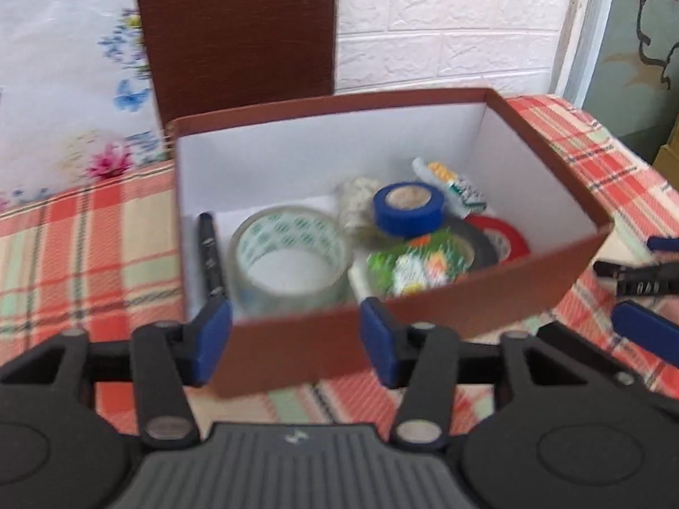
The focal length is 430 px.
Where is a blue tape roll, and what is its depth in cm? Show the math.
Position in the image: (409, 210)
Endpoints: (374, 214), (445, 205)
Size in the image = sqrt((445 - 374)^2 + (214 - 205)^2) = 72 px
Actual size ≈ 5.4 cm
Depth = focal length * actual size / size in the image = 430 * 5.4 / 72 = 32.2 cm
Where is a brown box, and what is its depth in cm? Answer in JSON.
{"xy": [469, 310], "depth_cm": 23.3}
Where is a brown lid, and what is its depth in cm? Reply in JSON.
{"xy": [236, 20], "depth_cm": 38.5}
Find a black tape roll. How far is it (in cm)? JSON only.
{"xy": [477, 244], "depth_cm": 29.9}
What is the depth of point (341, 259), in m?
0.299
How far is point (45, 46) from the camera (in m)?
0.323
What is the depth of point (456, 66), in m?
0.552
